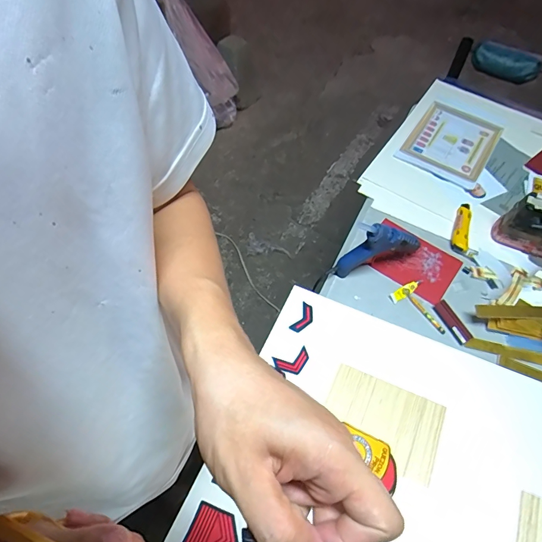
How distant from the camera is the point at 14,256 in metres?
0.208

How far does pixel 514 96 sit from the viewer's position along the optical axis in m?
1.692

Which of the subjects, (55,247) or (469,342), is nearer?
(55,247)

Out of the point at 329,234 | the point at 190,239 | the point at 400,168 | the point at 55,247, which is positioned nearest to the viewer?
the point at 55,247

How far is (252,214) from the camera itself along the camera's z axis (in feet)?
6.113

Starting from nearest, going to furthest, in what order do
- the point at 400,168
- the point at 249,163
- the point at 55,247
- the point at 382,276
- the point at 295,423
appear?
the point at 295,423, the point at 55,247, the point at 382,276, the point at 400,168, the point at 249,163

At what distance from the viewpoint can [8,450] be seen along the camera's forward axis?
0.239 meters

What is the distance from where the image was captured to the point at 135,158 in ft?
0.813

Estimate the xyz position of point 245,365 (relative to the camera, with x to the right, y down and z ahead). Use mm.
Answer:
(-14, 52, 204)

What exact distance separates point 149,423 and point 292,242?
1.385 metres

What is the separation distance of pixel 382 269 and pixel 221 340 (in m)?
0.629

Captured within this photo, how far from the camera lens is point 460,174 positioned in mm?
939

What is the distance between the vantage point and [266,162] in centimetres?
196.3

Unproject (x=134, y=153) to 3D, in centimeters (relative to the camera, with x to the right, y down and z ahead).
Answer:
(-8.5, -7.2, 24.6)

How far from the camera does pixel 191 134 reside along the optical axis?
0.331 meters

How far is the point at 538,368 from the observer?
2.190ft

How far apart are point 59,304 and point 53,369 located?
49 millimetres

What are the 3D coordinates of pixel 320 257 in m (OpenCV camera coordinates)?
(0.214, -0.054, 1.614)

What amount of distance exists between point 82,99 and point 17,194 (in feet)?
0.197

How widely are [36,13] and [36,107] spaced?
0.038 meters

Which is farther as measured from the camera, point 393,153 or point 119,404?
point 393,153

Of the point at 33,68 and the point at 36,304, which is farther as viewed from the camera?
the point at 36,304

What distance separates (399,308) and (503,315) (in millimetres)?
193
